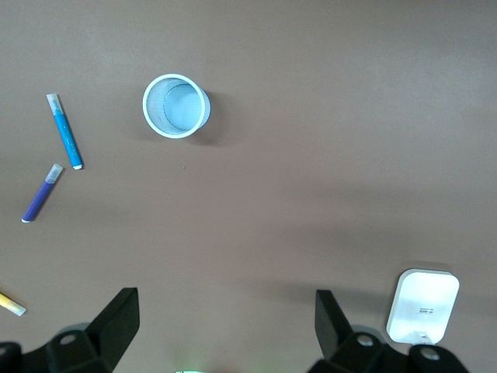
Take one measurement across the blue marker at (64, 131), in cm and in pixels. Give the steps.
Actual size: about 13.3 cm
Edge pixels: (51, 94), (78, 168)
Apparent size = sqrt((78 - 51)^2 + (168 - 94)^2) = 79 px
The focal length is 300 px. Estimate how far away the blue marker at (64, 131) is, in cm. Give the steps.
Depth = focal length * actual size / apparent size = 300 * 13.3 / 79 = 50.5 cm
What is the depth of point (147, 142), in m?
0.539
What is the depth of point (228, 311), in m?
0.627
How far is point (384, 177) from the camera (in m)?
0.561
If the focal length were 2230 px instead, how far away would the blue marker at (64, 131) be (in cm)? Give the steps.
Depth = focal length * actual size / apparent size = 2230 * 13.3 / 79 = 375.4 cm
